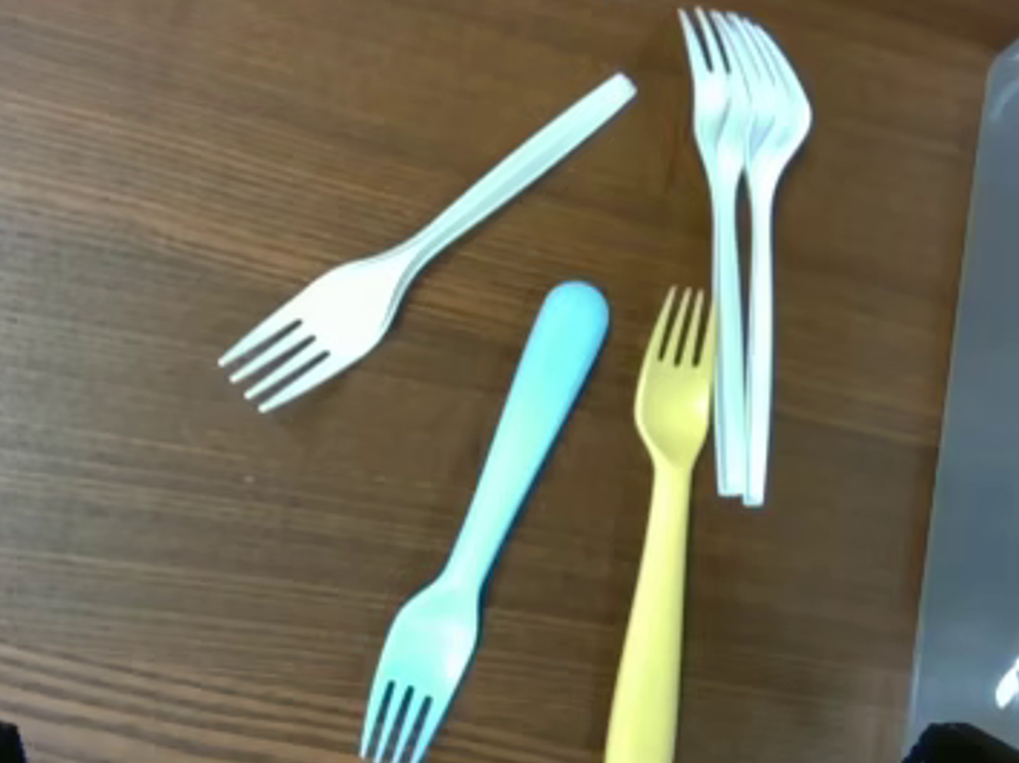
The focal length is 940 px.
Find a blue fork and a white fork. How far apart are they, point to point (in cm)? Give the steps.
Blue fork: pixel (434, 626), depth ~ 27.9 cm
White fork: pixel (320, 334), depth ~ 28.1 cm
Offset across the image ~ 9.4 cm
Depth offset = 28.1 - 27.9 = 0.2 cm
Straight-line distance = sqrt(offset across the image**2 + depth offset**2) = sqrt(9.4**2 + 0.2**2) = 9.4 cm
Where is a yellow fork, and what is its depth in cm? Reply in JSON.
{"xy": [678, 362], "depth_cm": 30.4}
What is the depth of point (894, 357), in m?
0.324
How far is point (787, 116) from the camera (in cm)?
30.8
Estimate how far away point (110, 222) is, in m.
0.275
